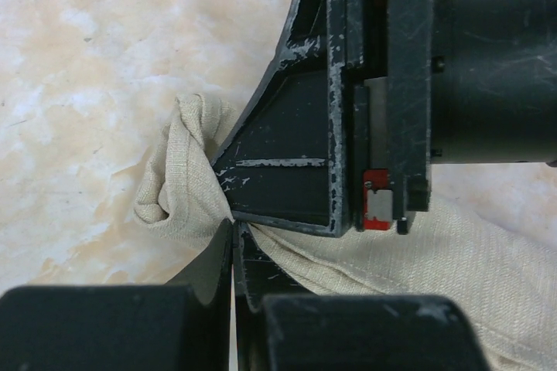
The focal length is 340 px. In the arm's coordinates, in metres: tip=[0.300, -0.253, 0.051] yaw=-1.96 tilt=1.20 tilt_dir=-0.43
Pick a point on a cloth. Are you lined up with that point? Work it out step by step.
Cloth: pixel (459, 259)
Where the gripper would land if it went straight down: (228, 241)
Error right in the picture ≈ 0.118 m
Error up in the picture ≈ -0.010 m
Picture right, in the arm's axes = (cos(yaw), sin(yaw)) = (cos(-1.96), sin(-1.96)) = (-0.379, -0.925)
Picture up, in the arm's axes = (-sin(yaw), cos(yaw)) = (0.925, -0.379)
Move = error right · picture right + error up · picture up = 0.118 · (-0.379, -0.925) + (-0.010) · (0.925, -0.379) = (-0.054, -0.105) m
Target = tip + move = (0.300, -0.253) + (-0.054, -0.105) = (0.246, -0.358) m
Distance to move = √((-0.054)² + (-0.105)²) = 0.118 m
Lined up (within 0.02 m)? 0.118 ≥ 0.02, so no
